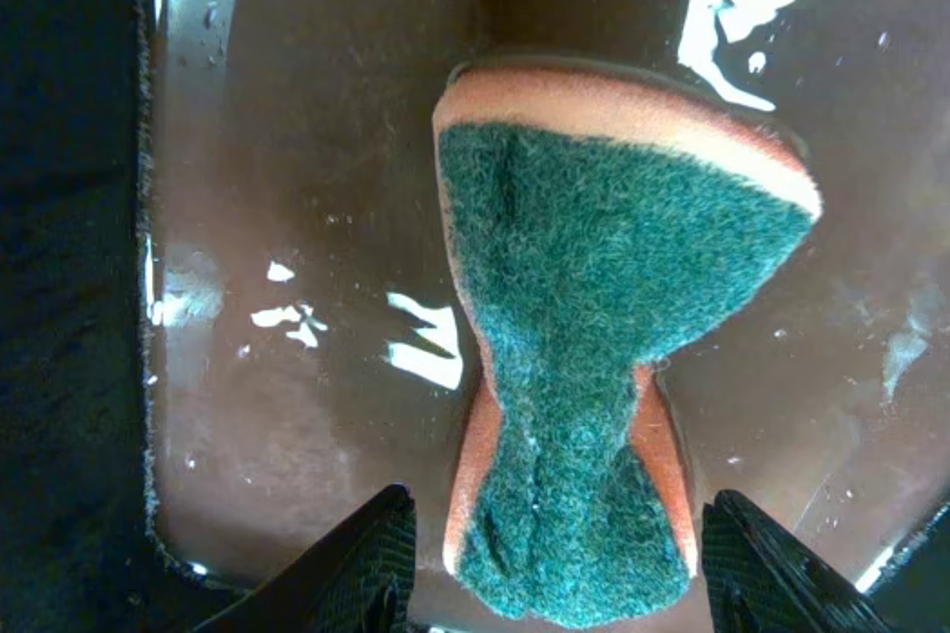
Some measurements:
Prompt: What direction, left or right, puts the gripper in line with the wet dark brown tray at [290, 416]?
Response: Left

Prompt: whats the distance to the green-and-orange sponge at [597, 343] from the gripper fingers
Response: 3 cm

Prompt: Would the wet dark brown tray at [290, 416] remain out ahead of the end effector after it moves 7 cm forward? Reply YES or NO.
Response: NO

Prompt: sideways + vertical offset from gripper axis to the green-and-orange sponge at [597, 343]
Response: 1 cm right and 3 cm up

